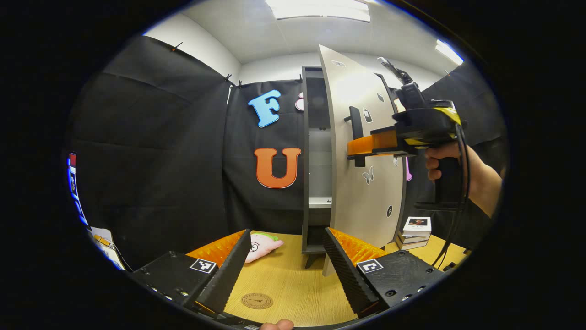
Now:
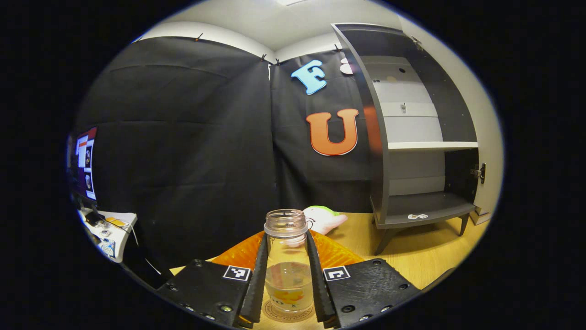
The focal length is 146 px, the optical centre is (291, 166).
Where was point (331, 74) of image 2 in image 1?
[285, 109]
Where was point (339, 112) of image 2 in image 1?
[284, 150]
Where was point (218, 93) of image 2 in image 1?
[178, 118]
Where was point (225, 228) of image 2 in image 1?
[183, 246]
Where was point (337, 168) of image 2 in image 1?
[276, 199]
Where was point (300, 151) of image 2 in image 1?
[245, 181]
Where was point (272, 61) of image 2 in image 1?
[235, 82]
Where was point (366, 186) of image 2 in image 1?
[300, 215]
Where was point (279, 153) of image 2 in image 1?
[227, 180]
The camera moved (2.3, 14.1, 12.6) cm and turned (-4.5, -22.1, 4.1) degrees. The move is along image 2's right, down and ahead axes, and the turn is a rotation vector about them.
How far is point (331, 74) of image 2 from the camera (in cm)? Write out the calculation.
In image 1: (285, 109)
Lens distortion: too large to triangulate
Depth by eye ≈ 78.0 cm
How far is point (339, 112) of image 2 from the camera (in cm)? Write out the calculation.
In image 1: (284, 150)
Lens distortion: too large to triangulate
Depth by eye ≈ 73.9 cm
